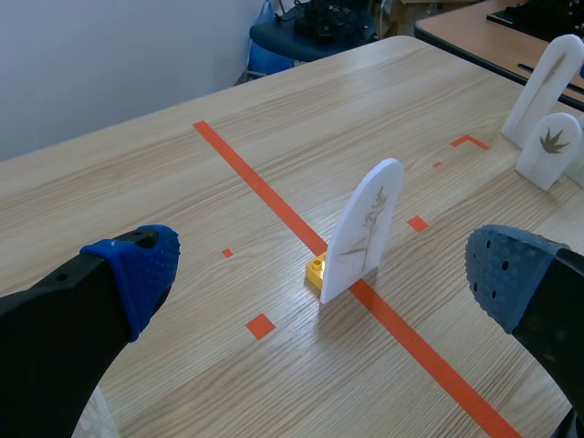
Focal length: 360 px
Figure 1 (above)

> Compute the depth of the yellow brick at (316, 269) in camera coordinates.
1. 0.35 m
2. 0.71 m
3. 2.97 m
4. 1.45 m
1
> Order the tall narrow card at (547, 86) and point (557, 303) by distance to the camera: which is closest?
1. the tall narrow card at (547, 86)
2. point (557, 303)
2
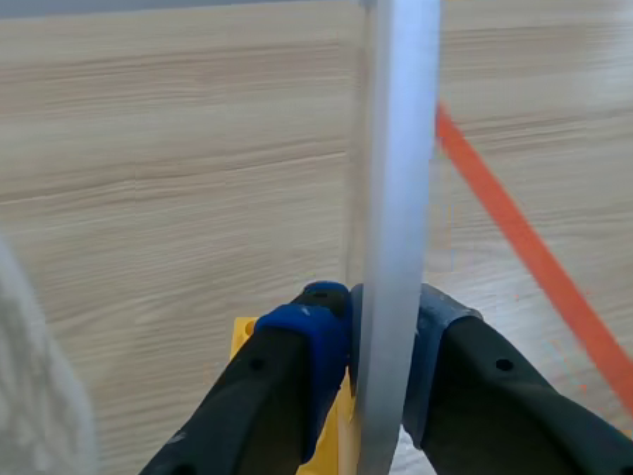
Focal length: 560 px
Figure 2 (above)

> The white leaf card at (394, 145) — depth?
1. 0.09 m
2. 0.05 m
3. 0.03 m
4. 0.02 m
1
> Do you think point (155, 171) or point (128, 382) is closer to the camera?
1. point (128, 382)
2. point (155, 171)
1
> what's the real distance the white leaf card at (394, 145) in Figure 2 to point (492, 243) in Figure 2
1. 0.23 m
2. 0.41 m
1
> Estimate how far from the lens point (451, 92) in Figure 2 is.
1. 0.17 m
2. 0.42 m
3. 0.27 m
2
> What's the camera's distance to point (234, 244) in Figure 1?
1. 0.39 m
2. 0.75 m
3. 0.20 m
1
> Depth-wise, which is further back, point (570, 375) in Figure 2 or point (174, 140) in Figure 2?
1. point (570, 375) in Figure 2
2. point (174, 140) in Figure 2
2
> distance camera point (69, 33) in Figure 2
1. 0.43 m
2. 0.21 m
1
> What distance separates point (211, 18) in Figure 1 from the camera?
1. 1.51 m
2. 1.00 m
1
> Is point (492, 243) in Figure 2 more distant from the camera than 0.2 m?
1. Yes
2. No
1
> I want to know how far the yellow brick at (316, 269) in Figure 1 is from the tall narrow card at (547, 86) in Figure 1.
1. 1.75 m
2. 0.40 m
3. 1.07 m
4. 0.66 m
2
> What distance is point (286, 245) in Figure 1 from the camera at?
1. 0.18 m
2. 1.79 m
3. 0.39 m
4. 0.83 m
3
